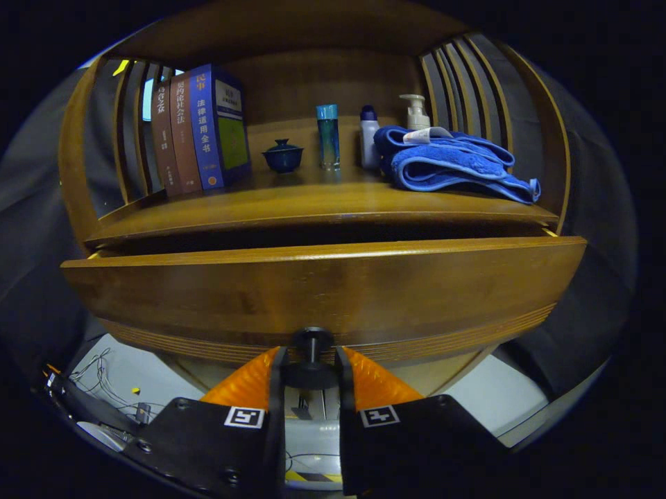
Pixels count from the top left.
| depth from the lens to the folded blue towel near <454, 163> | 0.17 metres |
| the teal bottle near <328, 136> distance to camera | 0.35 metres |
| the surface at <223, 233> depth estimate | 0.14 metres |
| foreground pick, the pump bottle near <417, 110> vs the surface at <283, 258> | The surface at <283, 258> |
